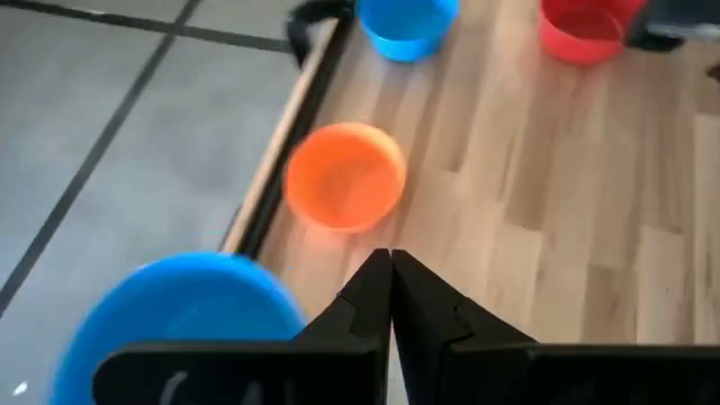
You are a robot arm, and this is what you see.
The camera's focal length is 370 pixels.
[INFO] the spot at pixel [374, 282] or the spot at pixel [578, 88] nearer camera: the spot at pixel [374, 282]
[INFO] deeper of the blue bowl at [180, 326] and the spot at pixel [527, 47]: the spot at pixel [527, 47]
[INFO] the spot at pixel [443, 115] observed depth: 42.9 cm
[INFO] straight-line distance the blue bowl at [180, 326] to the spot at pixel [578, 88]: 45.9 cm
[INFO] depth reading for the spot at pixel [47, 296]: 130.0 cm
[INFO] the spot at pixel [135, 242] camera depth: 133.4 cm
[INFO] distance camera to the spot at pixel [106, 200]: 142.1 cm
